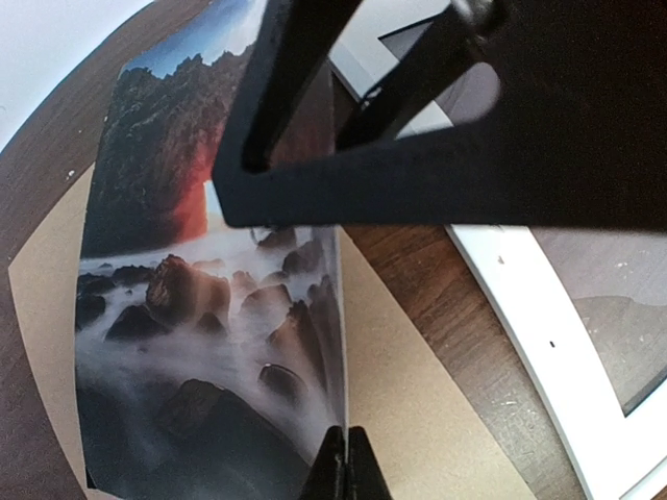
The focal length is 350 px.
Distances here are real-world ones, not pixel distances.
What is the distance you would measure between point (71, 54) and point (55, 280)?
299mm

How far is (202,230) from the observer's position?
218 mm

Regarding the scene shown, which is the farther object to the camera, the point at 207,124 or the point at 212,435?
the point at 207,124

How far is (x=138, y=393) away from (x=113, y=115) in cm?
24.7

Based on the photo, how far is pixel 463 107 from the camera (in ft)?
0.673

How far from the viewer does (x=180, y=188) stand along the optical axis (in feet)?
0.747

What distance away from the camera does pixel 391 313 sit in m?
0.191

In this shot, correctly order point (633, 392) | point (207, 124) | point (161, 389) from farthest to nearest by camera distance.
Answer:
1. point (207, 124)
2. point (161, 389)
3. point (633, 392)

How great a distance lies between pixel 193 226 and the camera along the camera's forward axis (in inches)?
8.65

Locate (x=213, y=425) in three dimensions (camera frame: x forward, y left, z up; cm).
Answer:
(19.3, 8.1, -10.3)

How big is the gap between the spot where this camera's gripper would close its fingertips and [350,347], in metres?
0.098

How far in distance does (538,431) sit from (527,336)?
0.192 ft

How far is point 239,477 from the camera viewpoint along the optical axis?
18.4 cm

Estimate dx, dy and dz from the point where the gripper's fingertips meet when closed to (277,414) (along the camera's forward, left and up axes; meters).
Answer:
(0.096, 0.039, -0.036)

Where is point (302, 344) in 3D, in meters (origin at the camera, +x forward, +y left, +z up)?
(0.195, 0.022, -0.048)

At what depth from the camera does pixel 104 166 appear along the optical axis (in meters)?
0.250

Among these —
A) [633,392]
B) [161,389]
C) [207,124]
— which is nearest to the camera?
[633,392]

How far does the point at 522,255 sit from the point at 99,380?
0.302 meters

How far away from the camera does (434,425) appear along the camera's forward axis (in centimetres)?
17.5

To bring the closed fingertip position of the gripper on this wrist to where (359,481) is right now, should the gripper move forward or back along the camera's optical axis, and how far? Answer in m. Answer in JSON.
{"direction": "back", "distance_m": 0.027}

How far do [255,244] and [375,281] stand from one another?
0.076 metres

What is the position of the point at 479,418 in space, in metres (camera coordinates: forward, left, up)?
(0.172, -0.077, -0.088)

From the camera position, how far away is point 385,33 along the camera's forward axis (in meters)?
0.223

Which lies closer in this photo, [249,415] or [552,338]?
[552,338]

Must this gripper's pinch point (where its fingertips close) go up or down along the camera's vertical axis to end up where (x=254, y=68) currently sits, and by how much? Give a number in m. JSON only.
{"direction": "up", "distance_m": 0.086}

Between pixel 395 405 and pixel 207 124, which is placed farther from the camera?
pixel 207 124

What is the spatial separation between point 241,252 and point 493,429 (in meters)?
0.183
